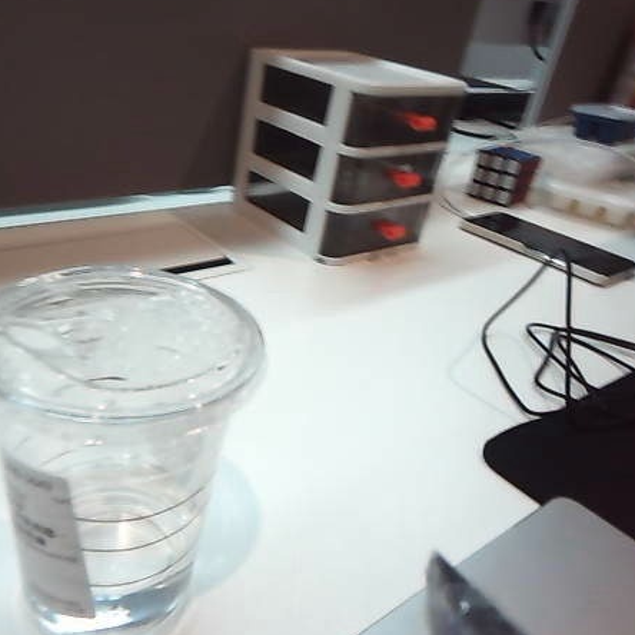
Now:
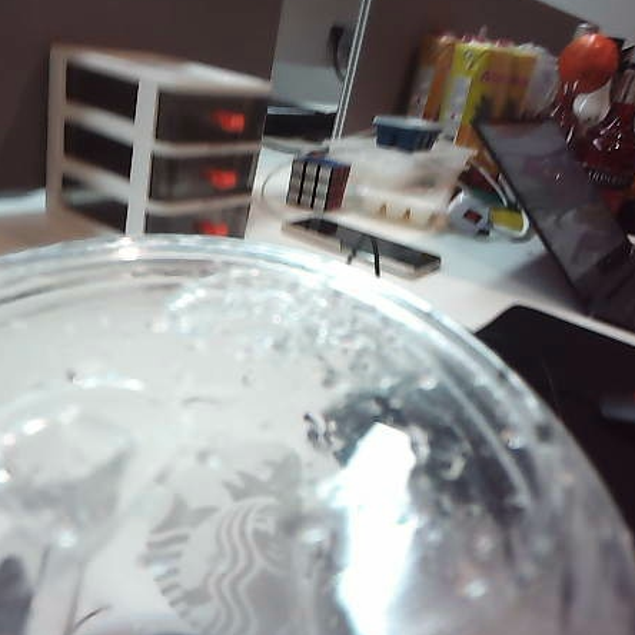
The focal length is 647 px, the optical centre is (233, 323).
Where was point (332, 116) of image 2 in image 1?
[526, 96]
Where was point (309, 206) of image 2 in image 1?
[492, 199]
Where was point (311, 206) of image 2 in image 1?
[494, 199]
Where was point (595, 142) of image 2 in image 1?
out of view
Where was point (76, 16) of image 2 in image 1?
[275, 19]
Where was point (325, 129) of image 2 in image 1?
[517, 110]
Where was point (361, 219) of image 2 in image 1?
[548, 215]
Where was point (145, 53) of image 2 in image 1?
[338, 54]
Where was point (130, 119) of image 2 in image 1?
[321, 121]
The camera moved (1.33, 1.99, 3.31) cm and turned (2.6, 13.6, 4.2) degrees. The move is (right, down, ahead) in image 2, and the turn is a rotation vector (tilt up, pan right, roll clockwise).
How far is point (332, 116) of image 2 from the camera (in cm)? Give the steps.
Same point in image 1: (526, 96)
Lens distortion: small
Without the rotation = (526, 96) rotated by (-2.6, -13.6, -4.2) degrees = (339, 129)
Shift in y = 129 - 116 = 13 px
Pixels from centre = 129 - 323 = -194 px
Depth = (focal length × move down - pixels from centre × move ahead) / shift = (647 × 1.99 - (-194) × 3.31) / 13 = (1287.53 - (-642.14)) / 13 = 1929.67 / 13 = 148.4 cm
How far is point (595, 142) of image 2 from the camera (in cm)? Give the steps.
Same point in image 1: out of view, so can't triangulate
Depth by eye ≈ 88.1 cm
